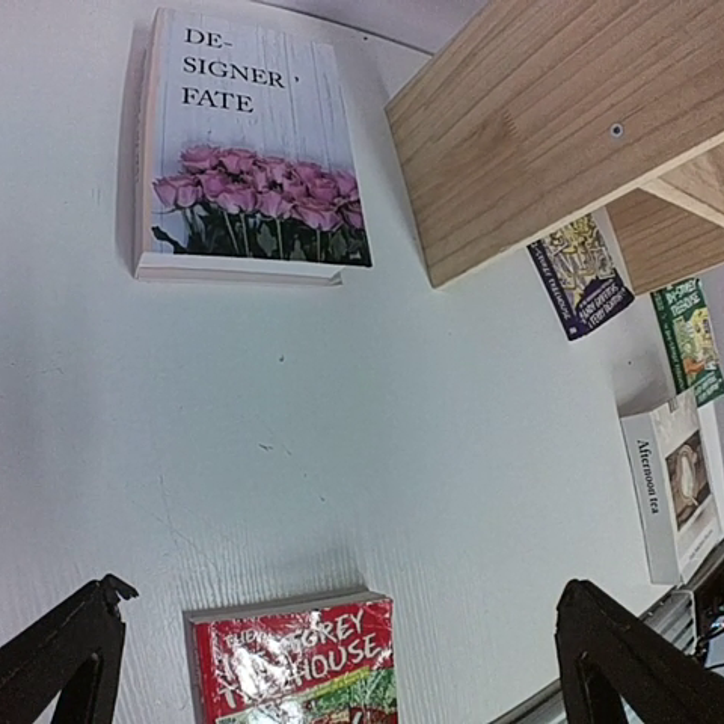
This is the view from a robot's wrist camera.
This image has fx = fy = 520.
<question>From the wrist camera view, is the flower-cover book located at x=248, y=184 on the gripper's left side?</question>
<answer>Yes.</answer>
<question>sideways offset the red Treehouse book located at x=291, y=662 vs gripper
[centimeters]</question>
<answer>3.2 left</answer>
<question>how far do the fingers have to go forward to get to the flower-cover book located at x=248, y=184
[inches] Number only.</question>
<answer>10.9</answer>
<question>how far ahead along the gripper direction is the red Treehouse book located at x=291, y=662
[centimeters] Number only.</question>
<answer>10.8</answer>
